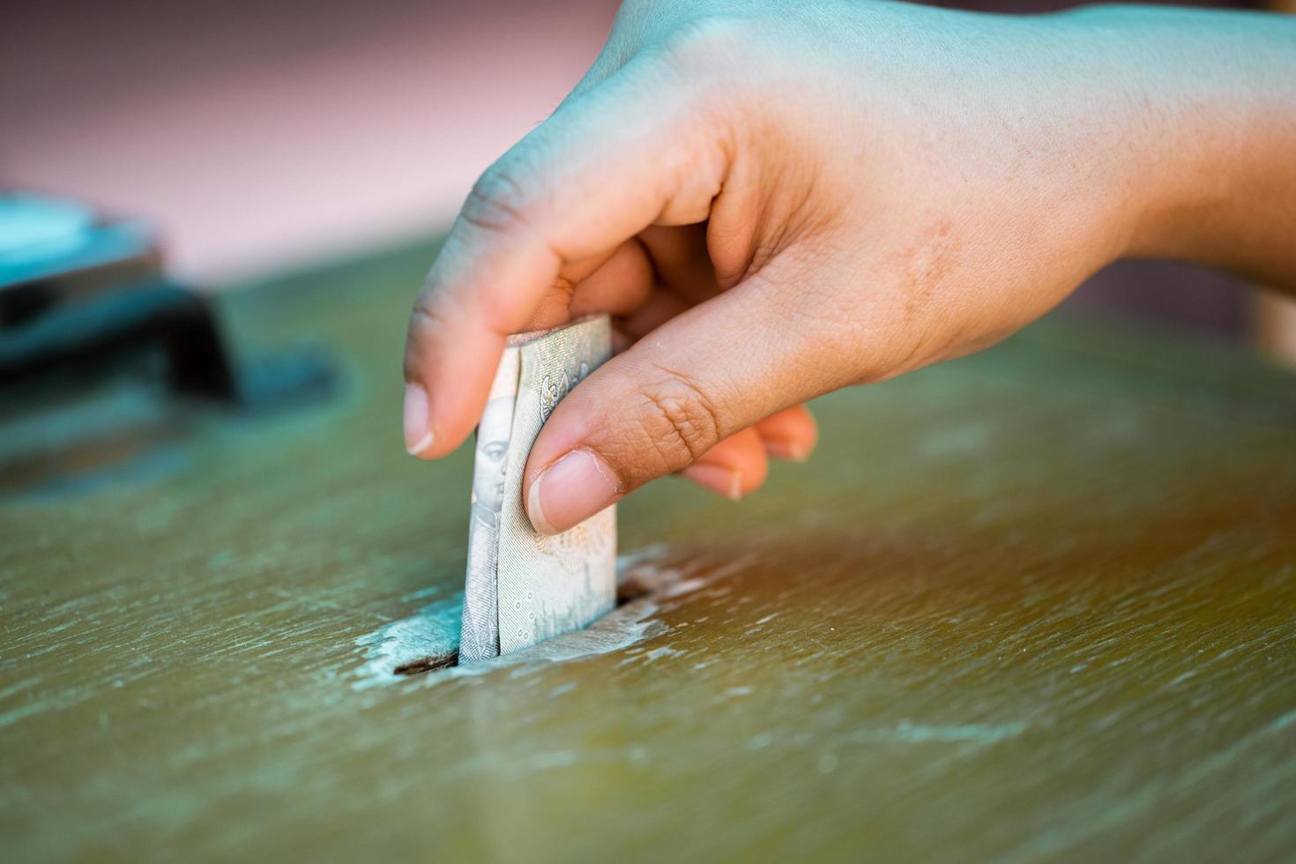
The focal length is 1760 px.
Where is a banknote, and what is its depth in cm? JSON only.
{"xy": [501, 526], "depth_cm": 34.5}
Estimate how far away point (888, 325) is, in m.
0.361
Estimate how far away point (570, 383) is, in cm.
36.0
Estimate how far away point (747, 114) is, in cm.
33.9
